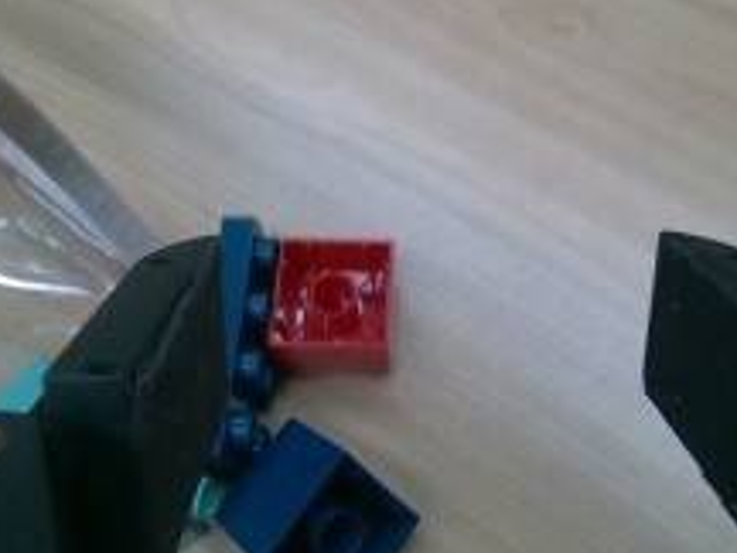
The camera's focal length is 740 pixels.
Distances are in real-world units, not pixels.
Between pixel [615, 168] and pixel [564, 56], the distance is 4.7cm.
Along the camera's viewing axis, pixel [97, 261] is 23.4cm out.
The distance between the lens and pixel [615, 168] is 23.1cm.
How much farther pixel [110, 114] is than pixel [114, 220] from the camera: 5.4cm.
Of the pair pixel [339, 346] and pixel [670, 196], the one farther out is pixel [670, 196].
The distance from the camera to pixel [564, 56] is 25.0cm.
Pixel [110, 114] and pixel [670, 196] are 18.9cm apart.
